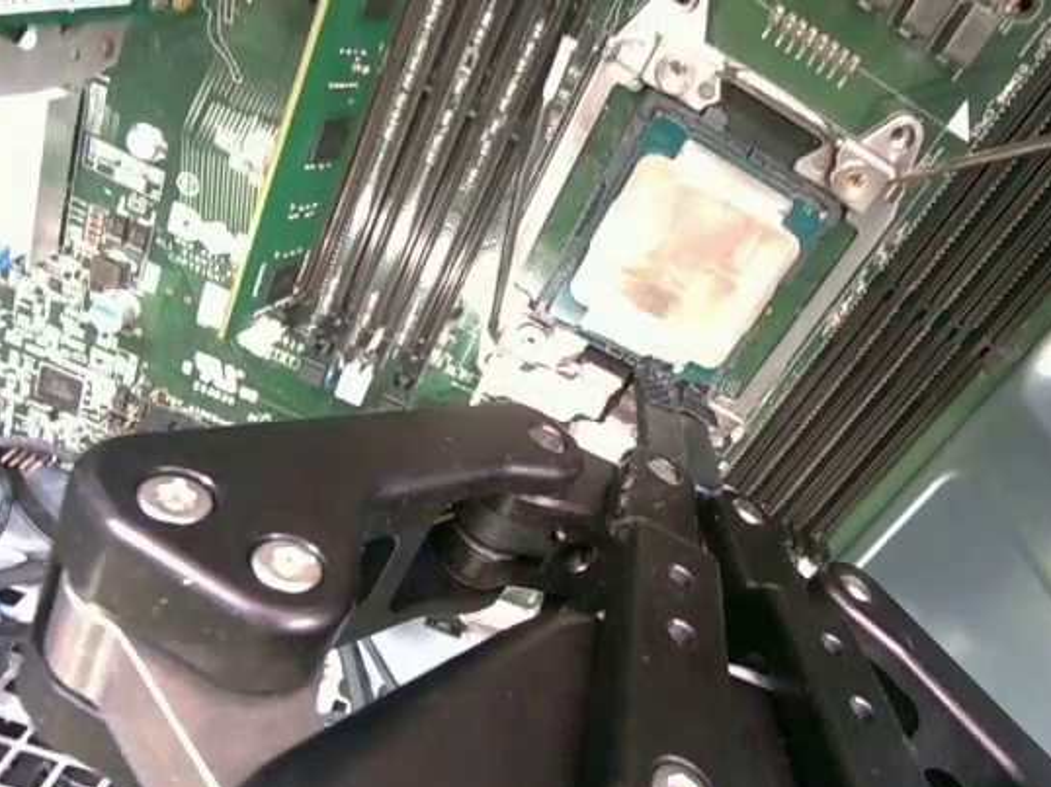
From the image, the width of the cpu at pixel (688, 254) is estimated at 4.2 centimeters.
